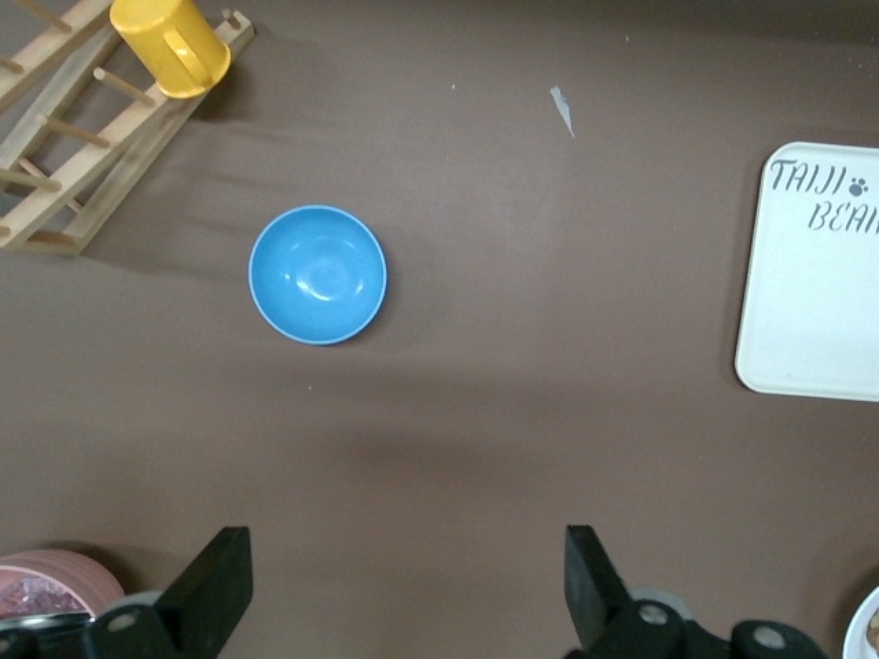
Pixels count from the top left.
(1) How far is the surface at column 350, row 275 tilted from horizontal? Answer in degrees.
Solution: 7°.
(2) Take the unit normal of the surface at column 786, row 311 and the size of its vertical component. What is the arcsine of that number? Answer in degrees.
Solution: 90°.
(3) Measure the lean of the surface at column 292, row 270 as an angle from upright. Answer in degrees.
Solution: 66°.
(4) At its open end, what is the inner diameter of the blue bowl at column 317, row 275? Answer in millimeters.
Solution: 125 mm.
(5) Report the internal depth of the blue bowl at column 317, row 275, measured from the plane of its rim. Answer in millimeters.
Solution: 32 mm.
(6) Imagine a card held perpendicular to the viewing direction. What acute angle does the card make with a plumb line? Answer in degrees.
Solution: 84°.
